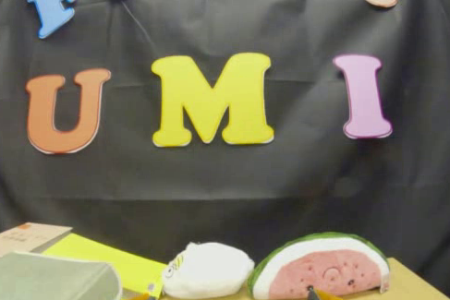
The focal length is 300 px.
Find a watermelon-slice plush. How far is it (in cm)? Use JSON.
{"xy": [322, 267], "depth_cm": 49.2}
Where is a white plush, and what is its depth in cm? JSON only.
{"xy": [208, 270], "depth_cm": 50.6}
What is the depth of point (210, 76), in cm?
71.7
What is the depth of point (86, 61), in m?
0.704
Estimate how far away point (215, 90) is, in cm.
72.0
